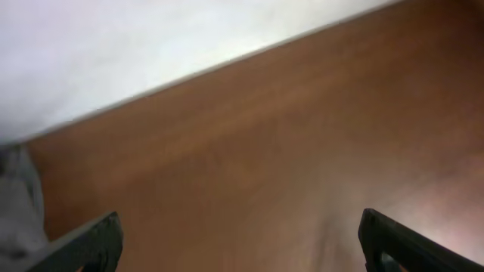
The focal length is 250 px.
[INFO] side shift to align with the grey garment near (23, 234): 29.1 centimeters left
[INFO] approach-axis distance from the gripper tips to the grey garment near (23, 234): 16.0 centimeters
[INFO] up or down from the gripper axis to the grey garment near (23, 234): down
